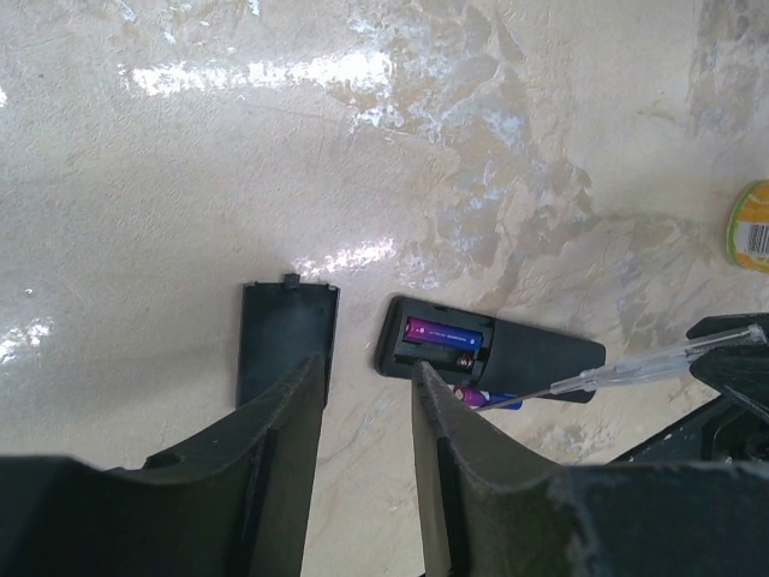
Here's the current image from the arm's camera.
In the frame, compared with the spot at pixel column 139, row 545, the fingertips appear higher.
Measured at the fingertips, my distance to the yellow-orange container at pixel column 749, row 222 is 30.8 centimeters.
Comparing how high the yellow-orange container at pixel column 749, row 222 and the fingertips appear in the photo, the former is higher.
